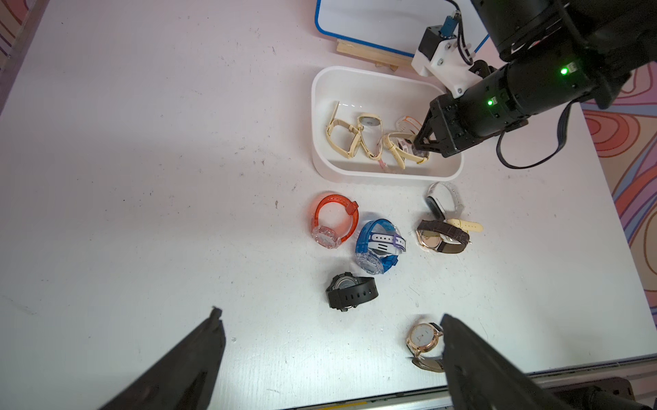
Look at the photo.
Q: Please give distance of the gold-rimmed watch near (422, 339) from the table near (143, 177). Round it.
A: Estimated: 0.42 m.
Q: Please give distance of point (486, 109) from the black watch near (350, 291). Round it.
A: Estimated: 0.24 m.
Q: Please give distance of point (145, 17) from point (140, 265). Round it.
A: Estimated: 0.35 m.
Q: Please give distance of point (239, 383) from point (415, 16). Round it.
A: Estimated: 0.55 m.
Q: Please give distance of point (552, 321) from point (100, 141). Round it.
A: Estimated: 0.74 m.
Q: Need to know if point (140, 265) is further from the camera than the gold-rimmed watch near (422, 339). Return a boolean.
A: False
